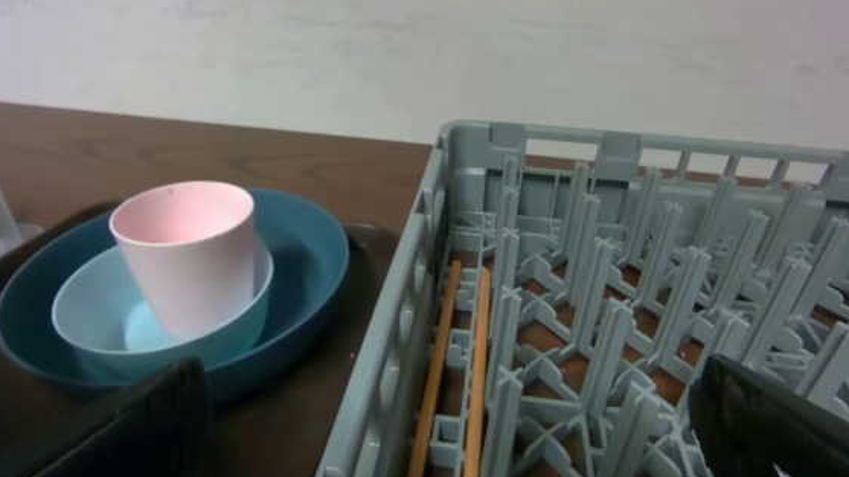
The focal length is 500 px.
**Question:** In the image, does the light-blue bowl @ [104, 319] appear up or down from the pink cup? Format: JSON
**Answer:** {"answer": "down"}

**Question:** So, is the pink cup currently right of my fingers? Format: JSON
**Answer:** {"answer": false}

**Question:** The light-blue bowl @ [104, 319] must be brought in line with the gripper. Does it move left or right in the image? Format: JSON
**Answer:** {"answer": "right"}

